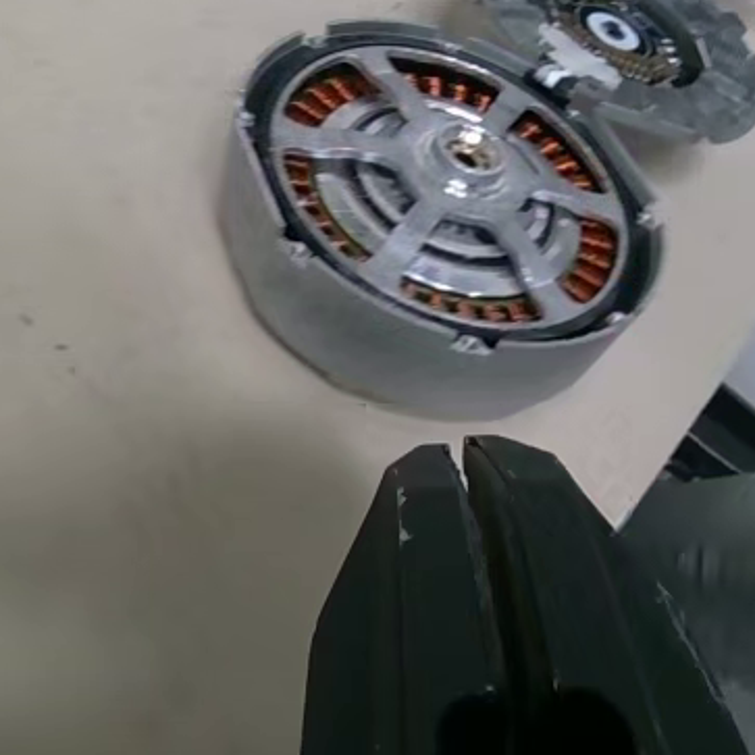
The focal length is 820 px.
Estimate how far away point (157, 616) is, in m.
0.124
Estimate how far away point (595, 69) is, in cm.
20.0
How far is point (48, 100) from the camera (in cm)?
16.8
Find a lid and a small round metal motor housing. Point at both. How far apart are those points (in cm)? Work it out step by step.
Lid: at (589, 5), depth ≈ 22.0 cm
Small round metal motor housing: at (446, 236), depth ≈ 16.0 cm
Gap in the image plane ≈ 8.6 cm
Depth gap = 22.0 − 16.0 = 6.0 cm
Total distance = √(gap in the image plane² + depth gap²) = √(8.6² + 6.0²) = 10.5 cm
